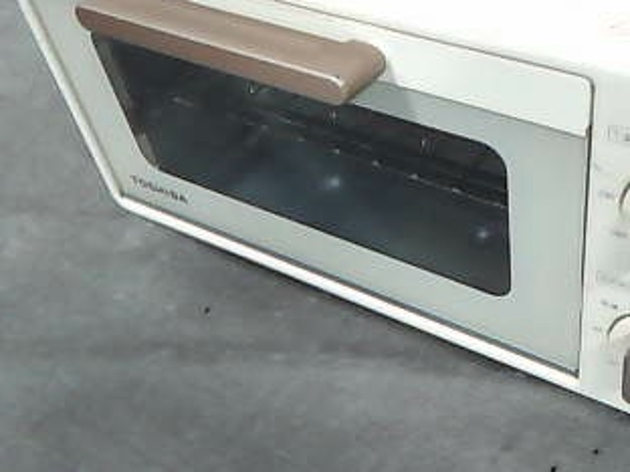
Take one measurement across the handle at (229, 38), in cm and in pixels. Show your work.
True span ≈ 2.3 cm
Edge pixels: (222, 69), (236, 14)
Apparent span = √((236 − 222)² + (69 − 14)²) = 57 px
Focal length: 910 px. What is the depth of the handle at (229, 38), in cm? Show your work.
Distance = focal length × true span / apparent span = 910 × 2.3 / 57 = 36.7 cm
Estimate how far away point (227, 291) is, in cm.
52.5
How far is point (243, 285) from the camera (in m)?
0.526
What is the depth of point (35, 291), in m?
0.544
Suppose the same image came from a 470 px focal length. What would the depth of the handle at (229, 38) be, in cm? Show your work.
Distance = focal length × true span / apparent span = 470 × 2.3 / 57 = 19.0 cm
